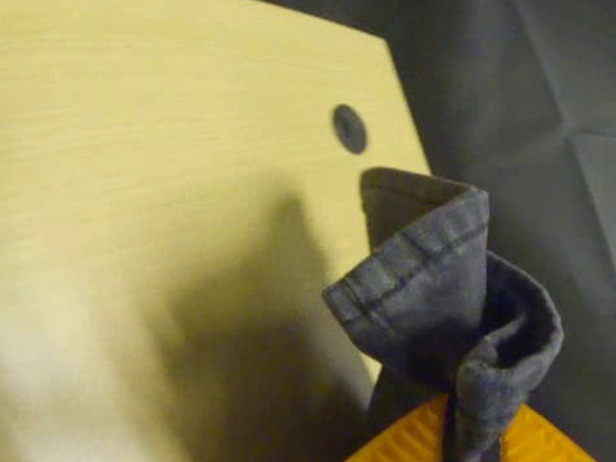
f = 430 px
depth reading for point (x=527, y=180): 67 cm
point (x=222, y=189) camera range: 34 cm
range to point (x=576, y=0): 58 cm
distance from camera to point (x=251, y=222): 35 cm
